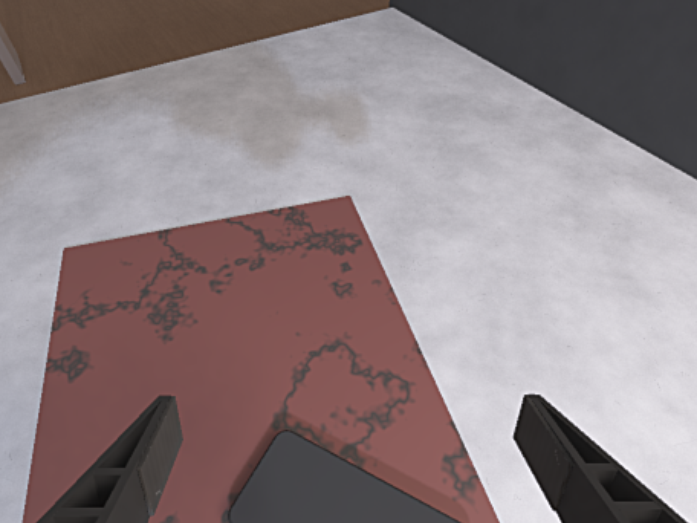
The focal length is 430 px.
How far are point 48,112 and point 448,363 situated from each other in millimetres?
603

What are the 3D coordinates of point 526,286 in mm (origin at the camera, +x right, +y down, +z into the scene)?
(159, 24, 391)

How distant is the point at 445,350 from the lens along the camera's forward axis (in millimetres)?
344

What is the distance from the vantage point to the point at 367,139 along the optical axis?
544 mm

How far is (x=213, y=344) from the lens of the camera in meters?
0.341

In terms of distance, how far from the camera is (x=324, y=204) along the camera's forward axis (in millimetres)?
460

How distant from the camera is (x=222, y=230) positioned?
1.414ft

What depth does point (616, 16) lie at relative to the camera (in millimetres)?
516

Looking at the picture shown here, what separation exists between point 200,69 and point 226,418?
554 mm

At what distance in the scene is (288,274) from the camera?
0.393 meters

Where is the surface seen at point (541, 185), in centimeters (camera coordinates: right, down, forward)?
(21.1, -8.1, 48.9)

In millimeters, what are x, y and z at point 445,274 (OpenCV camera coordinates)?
(89, 13, 399)

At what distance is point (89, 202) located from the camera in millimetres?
459

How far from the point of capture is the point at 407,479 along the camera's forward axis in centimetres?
27.5
